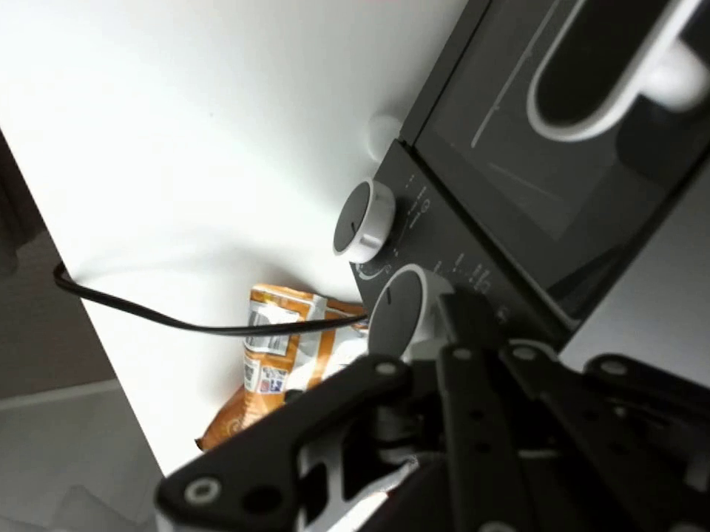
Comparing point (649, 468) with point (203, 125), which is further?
point (203, 125)

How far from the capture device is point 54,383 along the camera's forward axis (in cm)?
141.9

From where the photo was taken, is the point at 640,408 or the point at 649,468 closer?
the point at 649,468

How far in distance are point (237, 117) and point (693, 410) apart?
11.69 inches

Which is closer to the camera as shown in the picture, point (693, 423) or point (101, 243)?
point (693, 423)

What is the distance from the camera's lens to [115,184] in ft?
1.16

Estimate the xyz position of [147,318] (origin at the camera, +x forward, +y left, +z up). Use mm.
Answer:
(395, 150, -38)

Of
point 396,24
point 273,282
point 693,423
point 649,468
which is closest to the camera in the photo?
point 649,468

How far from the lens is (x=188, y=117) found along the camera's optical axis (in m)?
0.34

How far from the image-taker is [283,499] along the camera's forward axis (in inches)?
3.37

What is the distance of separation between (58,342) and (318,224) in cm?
123.3

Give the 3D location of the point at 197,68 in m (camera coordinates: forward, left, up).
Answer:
(0.324, 0.093, 0.117)

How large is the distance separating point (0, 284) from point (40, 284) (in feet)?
1.41

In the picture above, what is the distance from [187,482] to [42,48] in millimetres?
320

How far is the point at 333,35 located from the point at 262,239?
0.14 meters

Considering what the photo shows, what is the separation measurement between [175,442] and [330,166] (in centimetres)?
27.1

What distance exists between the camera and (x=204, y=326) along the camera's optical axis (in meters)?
0.40

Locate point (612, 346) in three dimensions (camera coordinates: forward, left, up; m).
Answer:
(0.143, -0.068, -0.021)

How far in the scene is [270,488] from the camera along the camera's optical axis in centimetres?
8.7

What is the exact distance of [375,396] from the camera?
4.33 inches

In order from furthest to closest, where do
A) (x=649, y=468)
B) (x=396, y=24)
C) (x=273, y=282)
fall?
(x=273, y=282), (x=396, y=24), (x=649, y=468)

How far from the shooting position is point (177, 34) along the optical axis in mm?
316

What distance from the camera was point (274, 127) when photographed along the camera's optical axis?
1.118 ft
